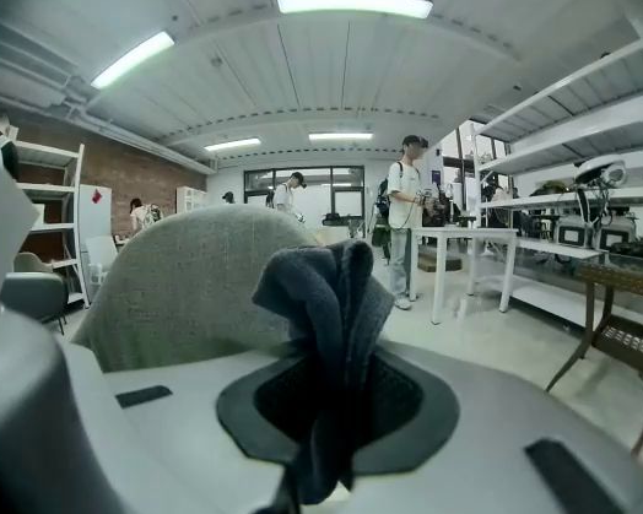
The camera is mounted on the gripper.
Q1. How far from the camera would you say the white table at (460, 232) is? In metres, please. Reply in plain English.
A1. Estimated at 1.15 m.

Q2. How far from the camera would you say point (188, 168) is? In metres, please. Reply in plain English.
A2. Estimated at 4.13 m.

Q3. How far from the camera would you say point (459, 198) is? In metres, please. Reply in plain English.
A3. Estimated at 4.84 m.

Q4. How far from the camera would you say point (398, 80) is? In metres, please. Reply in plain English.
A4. Estimated at 1.84 m.

